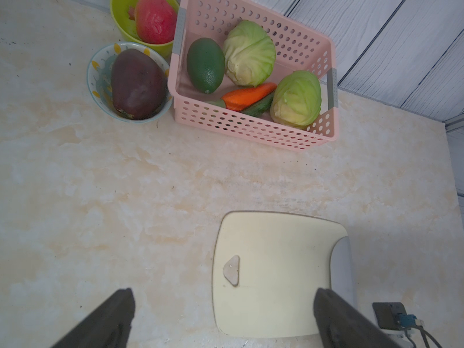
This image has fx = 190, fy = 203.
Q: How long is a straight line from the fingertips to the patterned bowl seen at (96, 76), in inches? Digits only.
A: 12.3
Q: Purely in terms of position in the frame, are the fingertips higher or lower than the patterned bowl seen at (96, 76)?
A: lower
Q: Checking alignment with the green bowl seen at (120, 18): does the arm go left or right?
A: left
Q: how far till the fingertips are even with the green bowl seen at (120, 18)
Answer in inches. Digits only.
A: 13.1
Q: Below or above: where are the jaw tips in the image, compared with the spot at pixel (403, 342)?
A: above
